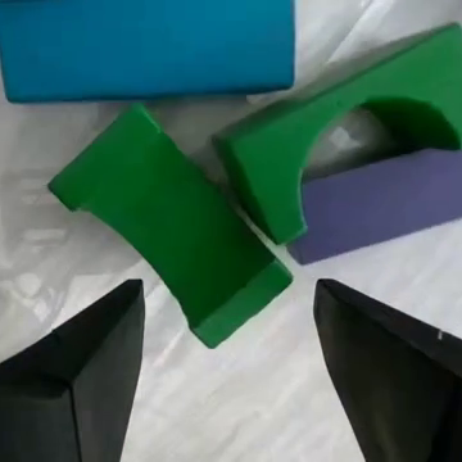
Q1. To tow the purple block located at [420, 190] farther from the green block located at [131, 180], which way should the robot drag it, left or right?
Options: left | right
A1. right

Q2. From the camera, which is not to the right of the other, the purple block located at [420, 190] or the blue block located at [86, 49]?
Options: the purple block | the blue block
A2. the blue block

Q3. In standard image coordinates, where y grows downward, which of the purple block located at [420, 190] or the blue block located at [86, 49] has the larger y value?
Options: the purple block | the blue block
A3. the purple block

